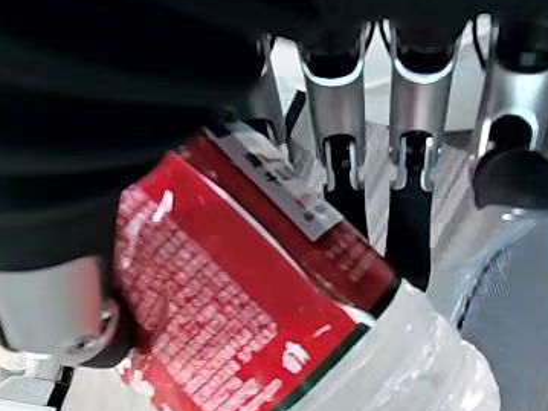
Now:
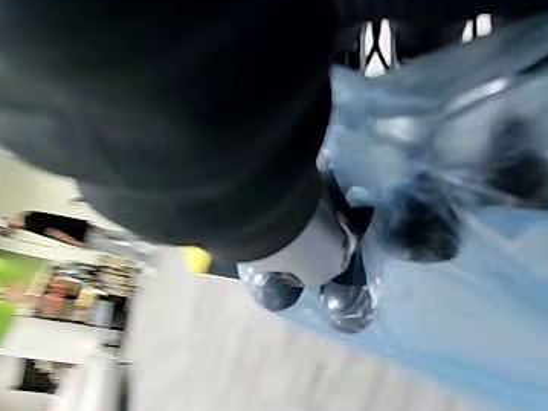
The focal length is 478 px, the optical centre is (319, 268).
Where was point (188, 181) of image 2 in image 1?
on the gripper
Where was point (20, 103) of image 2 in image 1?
on the gripper
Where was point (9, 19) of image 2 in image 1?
moved
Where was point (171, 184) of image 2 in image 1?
on the gripper
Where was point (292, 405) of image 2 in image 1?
hidden
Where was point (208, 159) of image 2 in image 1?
on the gripper
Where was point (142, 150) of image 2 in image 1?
on the gripper
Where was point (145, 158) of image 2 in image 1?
on the gripper
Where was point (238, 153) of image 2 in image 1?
on the gripper
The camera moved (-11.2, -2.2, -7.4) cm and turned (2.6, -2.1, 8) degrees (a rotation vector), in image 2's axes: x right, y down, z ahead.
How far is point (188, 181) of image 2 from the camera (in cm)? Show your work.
In image 1: it moves with the camera, so can't triangulate
Depth by eye ≈ 8.2 cm
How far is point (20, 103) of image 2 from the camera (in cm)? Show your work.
In image 1: it moves with the camera, so can't triangulate
Depth by eye ≈ 6.8 cm
